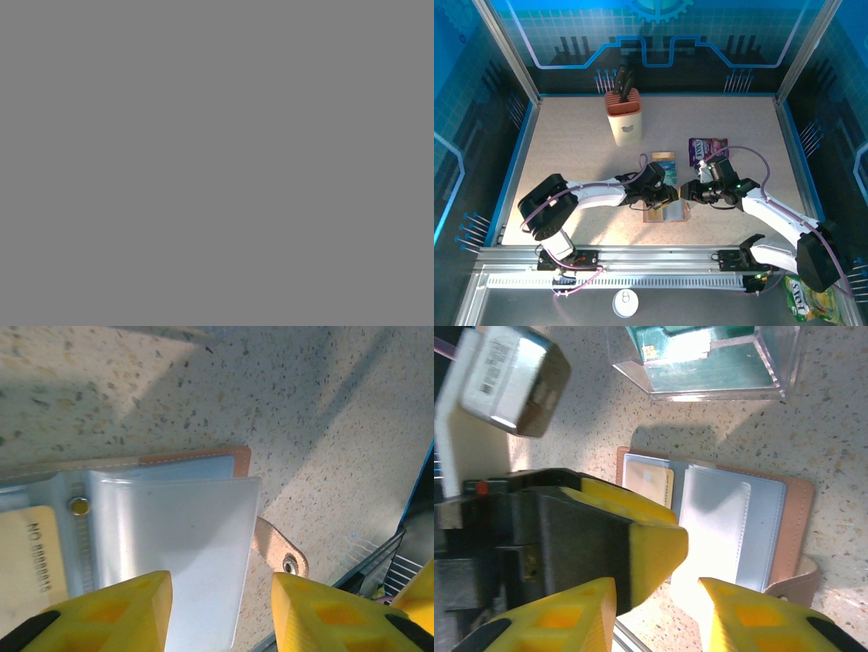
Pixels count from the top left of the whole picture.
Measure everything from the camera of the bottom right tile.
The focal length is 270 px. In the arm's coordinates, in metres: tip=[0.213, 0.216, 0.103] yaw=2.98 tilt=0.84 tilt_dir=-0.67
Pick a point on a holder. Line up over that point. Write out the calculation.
Holder: pixel (774, 530)
Going straight down, the gripper lands at: (763, 538)
Error right in the image ≈ 0.006 m
Error up in the image ≈ 0.006 m
Image right, in the arm's axes = (cos(yaw), sin(yaw)) = (cos(2.98), sin(2.98)) = (-0.987, 0.161)
Image up, in the arm's axes = (-sin(yaw), cos(yaw)) = (-0.161, -0.987)
Move = error right · image right + error up · image up = 0.006 · (-0.987, 0.161) + 0.006 · (-0.161, -0.987) = (-0.007, -0.005) m
Target = tip + move = (0.213, 0.216) + (-0.007, -0.005) = (0.206, 0.211) m
Length of the move = √((-0.007)² + (-0.005)²) = 0.009 m
Lined up to begin with (within 0.02 m)? 0.009 < 0.02, so yes
